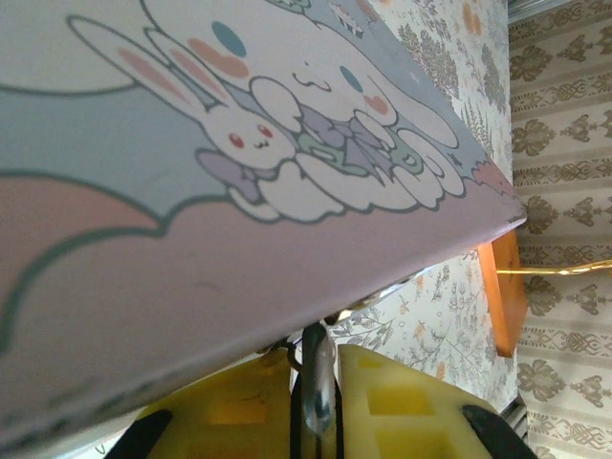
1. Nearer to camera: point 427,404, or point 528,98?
point 427,404
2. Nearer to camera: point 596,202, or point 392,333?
point 392,333
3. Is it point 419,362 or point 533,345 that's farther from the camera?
point 533,345
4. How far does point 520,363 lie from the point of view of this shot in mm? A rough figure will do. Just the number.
640
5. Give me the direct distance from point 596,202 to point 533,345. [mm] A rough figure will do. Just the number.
258
